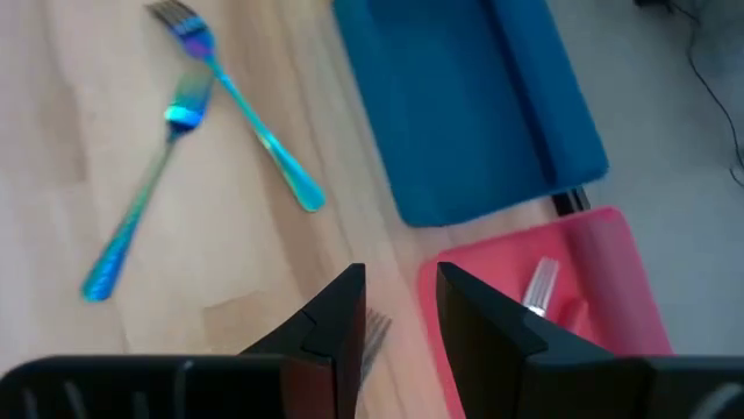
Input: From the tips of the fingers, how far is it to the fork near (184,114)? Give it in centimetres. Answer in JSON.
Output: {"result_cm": 23.9}
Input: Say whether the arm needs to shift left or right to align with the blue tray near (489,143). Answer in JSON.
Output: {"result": "right"}
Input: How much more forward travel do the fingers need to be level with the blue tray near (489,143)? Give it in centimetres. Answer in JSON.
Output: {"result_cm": 27.4}
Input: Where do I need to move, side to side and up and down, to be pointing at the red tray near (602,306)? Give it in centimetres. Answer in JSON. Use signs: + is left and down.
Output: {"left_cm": -20.7, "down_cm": 15.0}
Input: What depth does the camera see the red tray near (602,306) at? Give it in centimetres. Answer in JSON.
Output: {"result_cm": 34.9}
